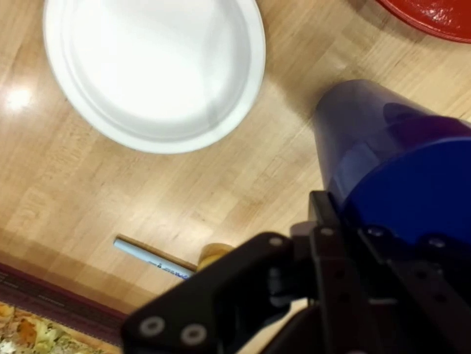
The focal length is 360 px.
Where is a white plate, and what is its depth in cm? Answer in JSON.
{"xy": [155, 69], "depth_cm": 27.1}
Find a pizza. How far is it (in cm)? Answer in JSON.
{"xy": [1, 324], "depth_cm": 37.3}
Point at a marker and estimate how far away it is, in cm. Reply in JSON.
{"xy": [150, 255], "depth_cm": 35.4}
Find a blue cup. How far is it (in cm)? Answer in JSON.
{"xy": [435, 177], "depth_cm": 19.2}
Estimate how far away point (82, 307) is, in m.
0.370
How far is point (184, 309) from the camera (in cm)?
8.9
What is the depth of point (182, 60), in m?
0.269
